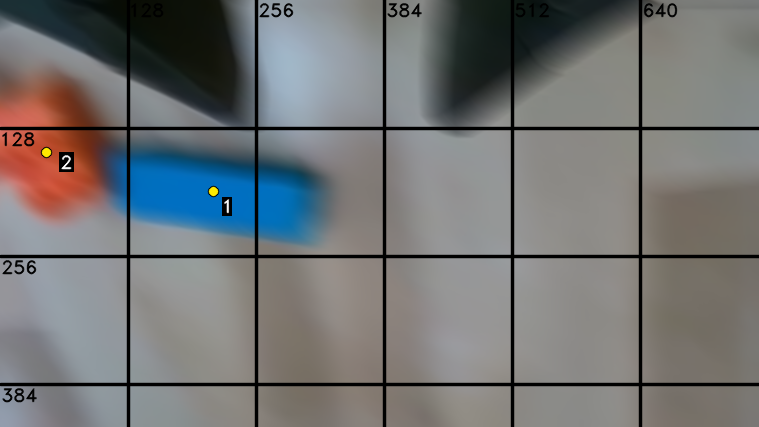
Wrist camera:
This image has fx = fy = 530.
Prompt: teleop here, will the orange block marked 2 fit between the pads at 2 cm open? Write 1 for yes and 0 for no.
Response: 0

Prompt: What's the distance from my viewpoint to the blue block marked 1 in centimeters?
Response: 19.6

